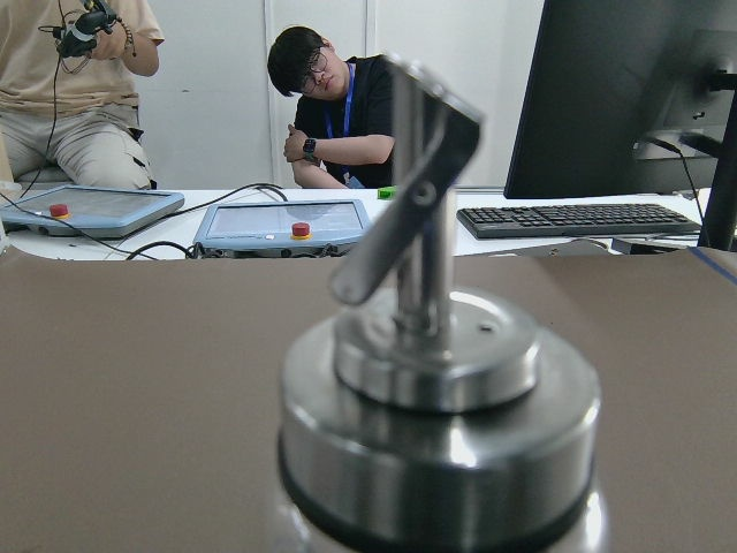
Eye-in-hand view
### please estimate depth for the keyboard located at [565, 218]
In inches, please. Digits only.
40.3

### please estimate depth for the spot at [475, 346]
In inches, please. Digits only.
5.8

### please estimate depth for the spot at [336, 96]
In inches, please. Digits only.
64.9

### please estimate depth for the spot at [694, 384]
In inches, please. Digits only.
15.4

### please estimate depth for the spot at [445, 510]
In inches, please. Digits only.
5.1

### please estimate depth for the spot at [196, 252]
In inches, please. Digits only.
31.2

